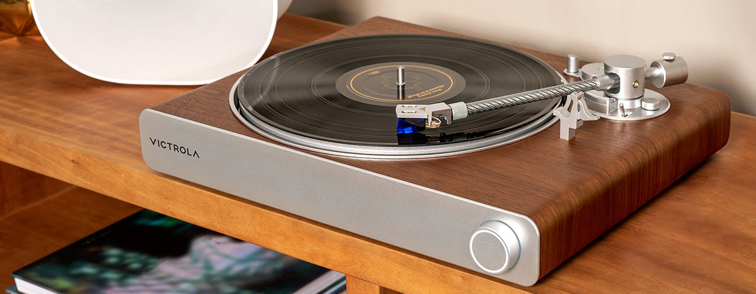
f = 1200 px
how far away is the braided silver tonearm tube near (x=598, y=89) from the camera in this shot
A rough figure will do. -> Close to 108 cm.
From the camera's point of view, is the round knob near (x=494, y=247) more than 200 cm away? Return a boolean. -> false
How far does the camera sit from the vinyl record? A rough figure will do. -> I'd say 112 cm.
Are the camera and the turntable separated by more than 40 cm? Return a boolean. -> true
